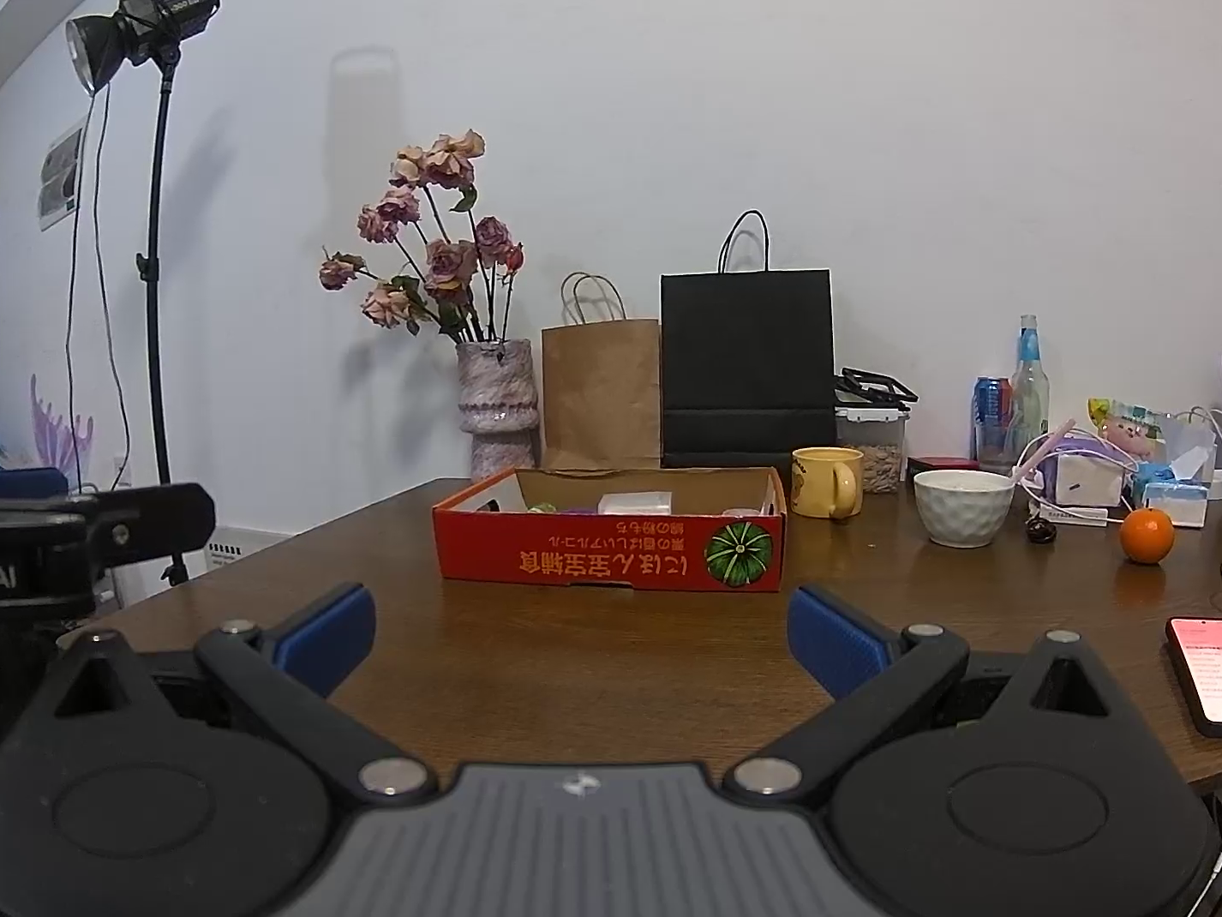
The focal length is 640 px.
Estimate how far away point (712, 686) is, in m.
0.38
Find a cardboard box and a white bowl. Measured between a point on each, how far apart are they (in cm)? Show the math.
Cardboard box: pixel (488, 537), depth: about 58.5 cm
White bowl: pixel (965, 506), depth: about 57.0 cm
Difference across the image: about 48.0 cm
Depth difference = 58.5 - 57.0 = 1.5 cm
Total distance = sqrt(difference across the image^2 + depth difference^2) = sqrt(48.0^2 + 1.5^2) = 48.0 cm
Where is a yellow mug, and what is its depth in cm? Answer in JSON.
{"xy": [827, 476], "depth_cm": 74.5}
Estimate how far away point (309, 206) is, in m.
1.21
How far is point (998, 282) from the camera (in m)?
0.85
